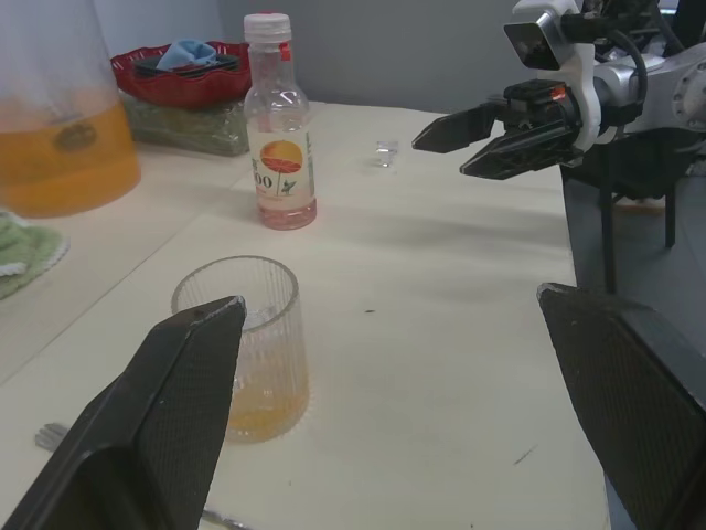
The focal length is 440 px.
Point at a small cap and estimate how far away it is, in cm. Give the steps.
Location: (270, 28)
Edge pixels: (245, 28), (290, 28)
Apparent span = 290 - 245 = 45 px
Real span ~ 3.8 cm
Depth = focal length * real span / apparent span = 440 * 3.8 / 45 = 37.2 cm
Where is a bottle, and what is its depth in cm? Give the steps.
Location: (276, 104)
Edge pixels: (248, 123), (308, 119)
Apparent span = sqrt((308 - 248)**2 + (123 - 119)**2) = 60 px
Real span ~ 5.5 cm
Depth = focal length * real span / apparent span = 440 * 5.5 / 60 = 40.3 cm
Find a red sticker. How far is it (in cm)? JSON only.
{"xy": [285, 50], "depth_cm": 37.0}
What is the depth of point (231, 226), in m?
0.456
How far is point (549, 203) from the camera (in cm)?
48.4
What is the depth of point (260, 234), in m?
0.443
